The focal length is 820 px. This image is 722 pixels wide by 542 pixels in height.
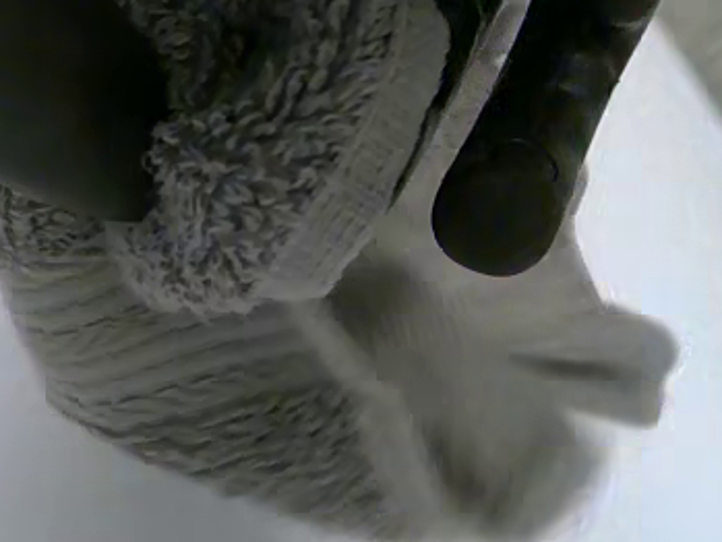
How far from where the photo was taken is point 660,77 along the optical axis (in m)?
0.634

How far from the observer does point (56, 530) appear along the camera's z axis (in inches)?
8.35

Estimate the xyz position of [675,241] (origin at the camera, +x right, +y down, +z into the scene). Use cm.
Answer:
(18.6, -1.8, 52.1)

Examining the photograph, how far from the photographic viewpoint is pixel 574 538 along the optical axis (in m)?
0.338

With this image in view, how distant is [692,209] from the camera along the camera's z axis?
1.823 ft

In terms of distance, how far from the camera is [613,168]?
1.706 feet

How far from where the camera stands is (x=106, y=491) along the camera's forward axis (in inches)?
8.86

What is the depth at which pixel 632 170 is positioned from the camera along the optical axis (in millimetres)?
534

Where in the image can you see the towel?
[265, 96]

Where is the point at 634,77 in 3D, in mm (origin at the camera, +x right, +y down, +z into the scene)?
(189, -136, 605)

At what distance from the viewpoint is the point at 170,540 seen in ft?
0.755
